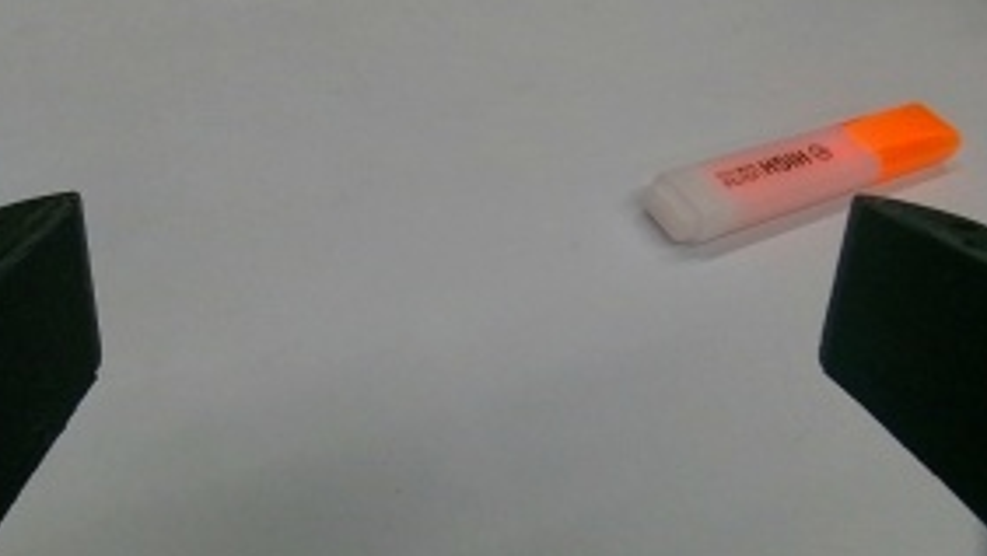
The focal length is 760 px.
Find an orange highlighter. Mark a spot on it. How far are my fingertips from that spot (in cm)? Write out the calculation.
Where the fingertips would meet: at (474, 263), depth ≈ 11.4 cm
Orange highlighter: at (803, 166), depth ≈ 24.6 cm
Ahead = object depth - fingertip depth = 24.6 - 11.4 = 13.2 cm
Right of the fingertips ≈ 11.8 cm
Down from the fingertips ≈ -2.3 cm
Distance = √(ahead² + right² + down²) = √(13.2² + 11.8² + (-2.3)²) = 17.9 cm
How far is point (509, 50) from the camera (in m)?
0.304
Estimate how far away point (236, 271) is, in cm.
22.1
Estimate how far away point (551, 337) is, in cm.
21.2
